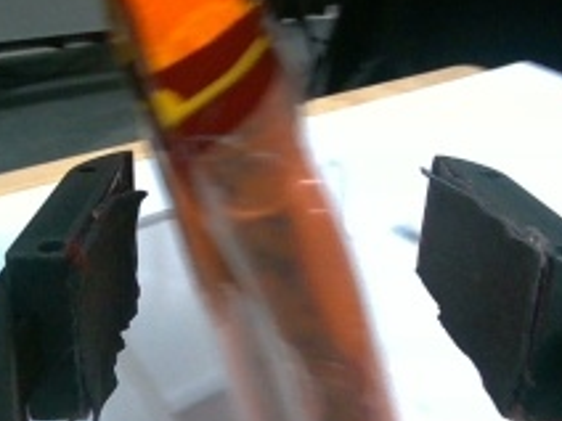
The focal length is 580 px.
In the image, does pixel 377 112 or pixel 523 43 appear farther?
pixel 523 43

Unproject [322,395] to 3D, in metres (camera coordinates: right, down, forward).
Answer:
(0.005, 0.025, 0.079)

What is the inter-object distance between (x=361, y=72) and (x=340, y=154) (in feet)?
4.254

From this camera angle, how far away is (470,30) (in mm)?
1448

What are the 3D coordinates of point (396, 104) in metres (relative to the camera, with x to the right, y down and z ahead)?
(0.103, -0.096, 0.527)

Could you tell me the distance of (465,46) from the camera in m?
1.476

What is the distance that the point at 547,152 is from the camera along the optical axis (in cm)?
48.8

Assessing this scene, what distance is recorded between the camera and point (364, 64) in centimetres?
165.4

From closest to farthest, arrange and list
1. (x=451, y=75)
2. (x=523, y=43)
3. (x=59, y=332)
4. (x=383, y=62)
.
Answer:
1. (x=59, y=332)
2. (x=451, y=75)
3. (x=523, y=43)
4. (x=383, y=62)

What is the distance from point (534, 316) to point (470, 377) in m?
0.211

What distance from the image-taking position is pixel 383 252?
342 millimetres

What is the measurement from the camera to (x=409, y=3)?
1.525 m

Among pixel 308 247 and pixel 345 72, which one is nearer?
pixel 308 247

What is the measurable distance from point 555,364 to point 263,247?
44 mm

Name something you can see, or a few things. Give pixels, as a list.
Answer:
- packet (237, 205)

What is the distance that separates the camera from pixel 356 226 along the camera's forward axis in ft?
1.181

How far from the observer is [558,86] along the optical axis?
2.058 feet

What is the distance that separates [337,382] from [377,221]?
0.295 metres
